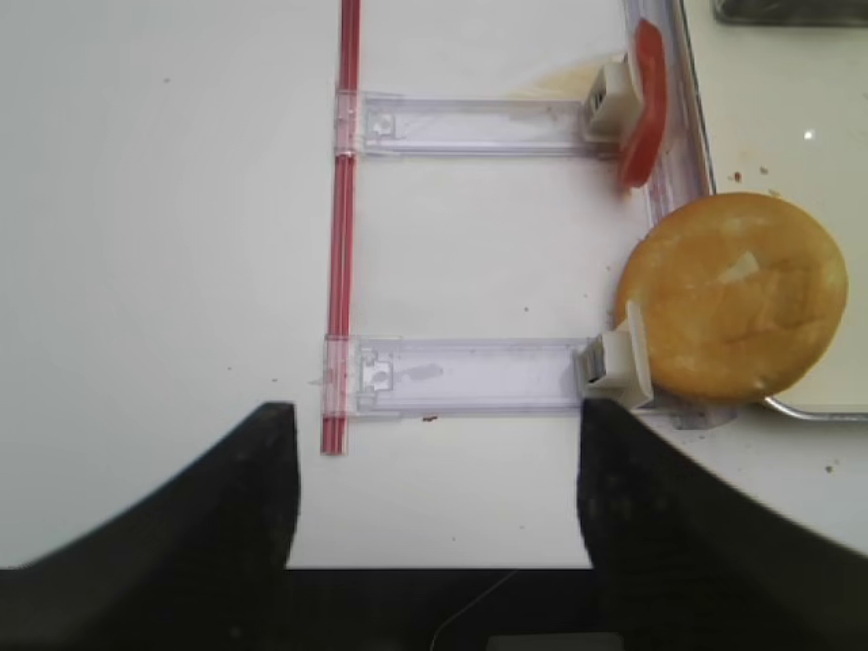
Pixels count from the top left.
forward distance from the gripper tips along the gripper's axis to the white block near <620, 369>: 14.1 cm
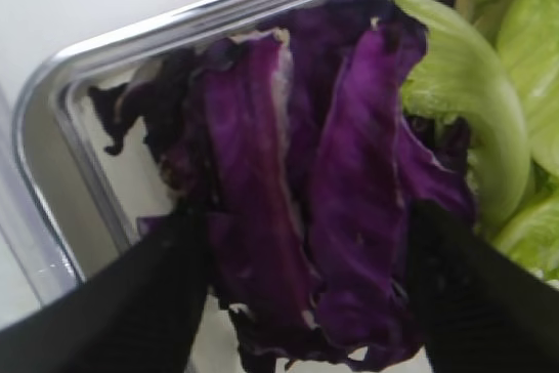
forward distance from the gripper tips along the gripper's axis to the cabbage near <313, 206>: 2.5 cm
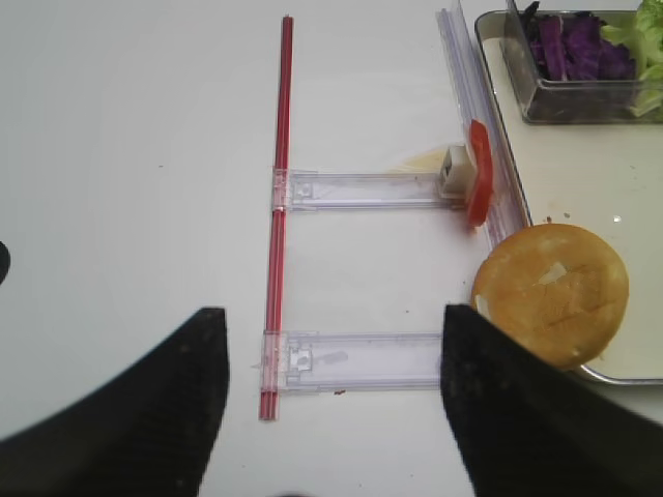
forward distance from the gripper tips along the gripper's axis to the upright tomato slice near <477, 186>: 23.2 cm
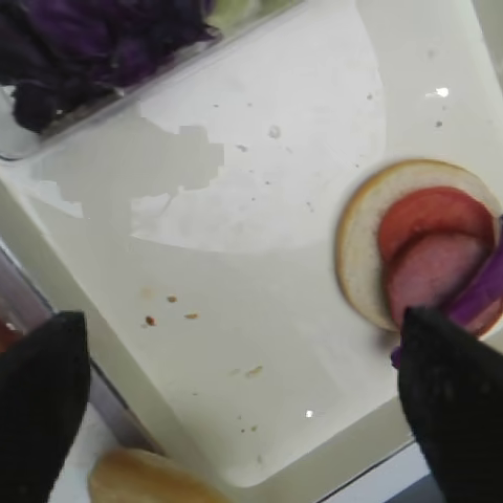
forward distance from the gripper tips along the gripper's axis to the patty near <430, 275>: 12.0 cm
